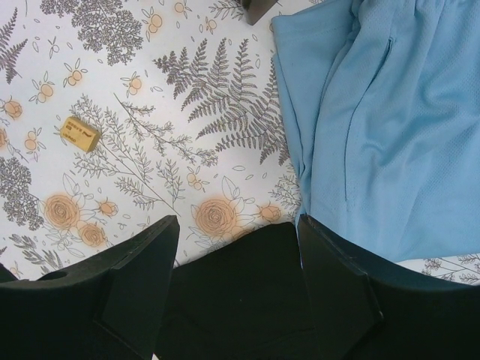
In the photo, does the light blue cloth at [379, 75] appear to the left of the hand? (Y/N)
N
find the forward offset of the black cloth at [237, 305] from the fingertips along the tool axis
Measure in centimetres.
1.8 cm
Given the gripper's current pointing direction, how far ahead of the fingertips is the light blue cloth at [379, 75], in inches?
5.0 in
